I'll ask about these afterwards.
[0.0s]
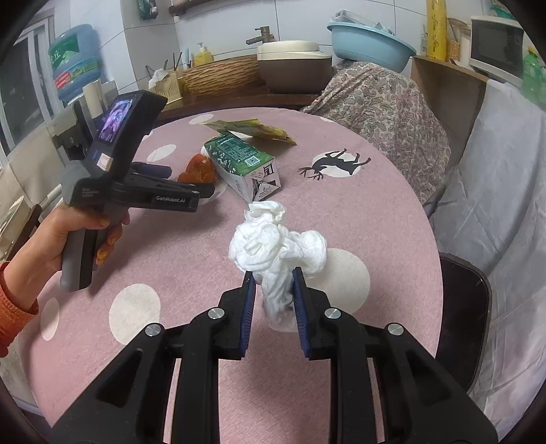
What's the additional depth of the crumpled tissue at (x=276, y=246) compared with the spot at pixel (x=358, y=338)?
Just about 5.1 cm.

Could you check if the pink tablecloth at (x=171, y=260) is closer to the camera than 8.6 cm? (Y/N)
N

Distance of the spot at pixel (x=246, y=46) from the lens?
It's about 81.5 cm away.

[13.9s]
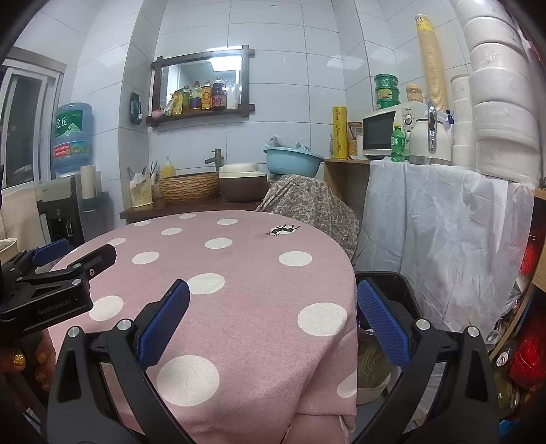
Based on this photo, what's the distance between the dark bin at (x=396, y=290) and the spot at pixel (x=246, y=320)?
Best guess: 57.5 cm.

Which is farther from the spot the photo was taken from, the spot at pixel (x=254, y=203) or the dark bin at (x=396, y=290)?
The spot at pixel (x=254, y=203) is the more distant one.

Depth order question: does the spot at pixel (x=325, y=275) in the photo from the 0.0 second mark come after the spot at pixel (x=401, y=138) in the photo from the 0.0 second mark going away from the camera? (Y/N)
N

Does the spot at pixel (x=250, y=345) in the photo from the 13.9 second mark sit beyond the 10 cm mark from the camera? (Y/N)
Y

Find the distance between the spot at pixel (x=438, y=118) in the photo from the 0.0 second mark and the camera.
77.4 cm or so.

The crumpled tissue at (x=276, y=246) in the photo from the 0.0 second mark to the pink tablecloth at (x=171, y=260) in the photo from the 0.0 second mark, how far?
About 14.1 cm apart.

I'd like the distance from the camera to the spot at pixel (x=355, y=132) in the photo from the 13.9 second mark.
The camera is 117.6 cm from the spot at pixel (x=355, y=132) in the photo from the 13.9 second mark.

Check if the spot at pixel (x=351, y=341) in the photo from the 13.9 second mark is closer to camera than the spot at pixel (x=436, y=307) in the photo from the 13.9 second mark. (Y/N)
Y

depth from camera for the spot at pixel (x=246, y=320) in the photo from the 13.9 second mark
The depth is 25.4 cm.

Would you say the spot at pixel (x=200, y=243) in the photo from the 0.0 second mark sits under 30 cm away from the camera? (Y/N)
Y

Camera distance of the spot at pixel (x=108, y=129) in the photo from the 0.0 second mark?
Around 12.7 cm.

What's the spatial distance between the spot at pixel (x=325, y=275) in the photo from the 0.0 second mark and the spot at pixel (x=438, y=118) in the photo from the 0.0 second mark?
Straight line: 120.3 cm.

